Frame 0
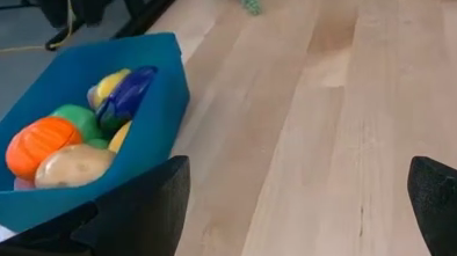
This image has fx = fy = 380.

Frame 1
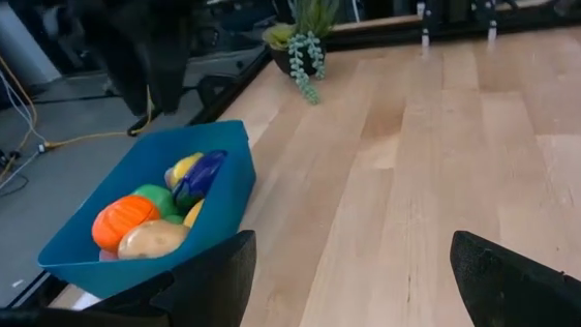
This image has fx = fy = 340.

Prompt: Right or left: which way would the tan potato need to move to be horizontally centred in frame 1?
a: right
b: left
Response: a

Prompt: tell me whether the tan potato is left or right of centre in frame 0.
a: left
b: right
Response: a

